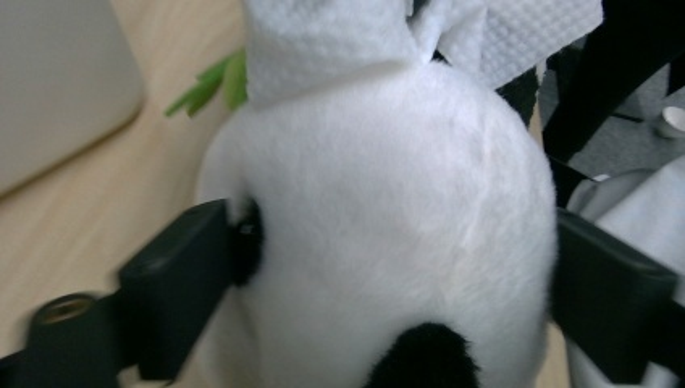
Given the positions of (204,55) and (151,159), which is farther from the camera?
(204,55)

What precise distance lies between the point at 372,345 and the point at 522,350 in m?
0.03

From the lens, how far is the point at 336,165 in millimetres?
73

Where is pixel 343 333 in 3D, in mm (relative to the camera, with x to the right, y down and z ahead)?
(0, 27, 69)

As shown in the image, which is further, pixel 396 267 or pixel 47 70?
pixel 47 70

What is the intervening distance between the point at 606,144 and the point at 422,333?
4.431 feet

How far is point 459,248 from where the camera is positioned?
0.07 metres

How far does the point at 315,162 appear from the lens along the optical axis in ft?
0.27

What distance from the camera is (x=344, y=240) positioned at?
0.227 ft

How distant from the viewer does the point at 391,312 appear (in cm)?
6.7

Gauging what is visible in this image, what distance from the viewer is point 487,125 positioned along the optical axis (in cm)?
7.2

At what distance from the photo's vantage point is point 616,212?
0.914 feet

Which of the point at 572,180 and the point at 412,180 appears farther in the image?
the point at 572,180

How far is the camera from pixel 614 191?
0.33 metres

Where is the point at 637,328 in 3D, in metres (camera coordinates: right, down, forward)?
(0.052, 0.024, 0.061)

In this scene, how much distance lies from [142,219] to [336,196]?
16.5 centimetres

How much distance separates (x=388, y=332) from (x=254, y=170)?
0.05 metres

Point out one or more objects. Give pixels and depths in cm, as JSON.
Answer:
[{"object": "wipe", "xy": [323, 39], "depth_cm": 8.2}]
